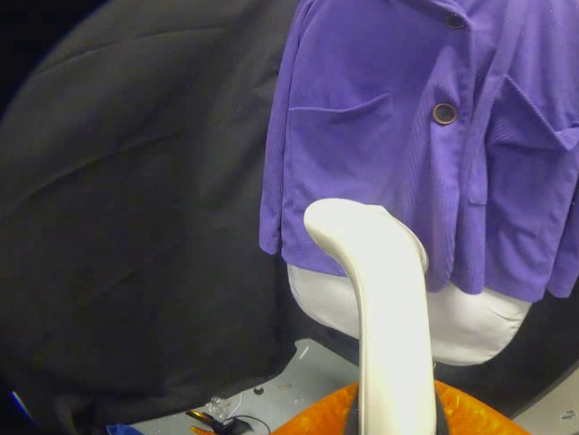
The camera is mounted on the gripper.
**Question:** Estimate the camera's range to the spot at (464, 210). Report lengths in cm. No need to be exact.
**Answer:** 21cm

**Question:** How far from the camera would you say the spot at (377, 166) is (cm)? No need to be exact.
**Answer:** 29cm

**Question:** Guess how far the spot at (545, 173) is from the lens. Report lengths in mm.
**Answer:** 184mm

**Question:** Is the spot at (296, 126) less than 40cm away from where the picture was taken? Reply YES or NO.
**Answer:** YES

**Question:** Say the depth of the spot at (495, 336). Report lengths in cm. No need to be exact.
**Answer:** 26cm

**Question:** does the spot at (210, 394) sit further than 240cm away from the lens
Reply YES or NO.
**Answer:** NO

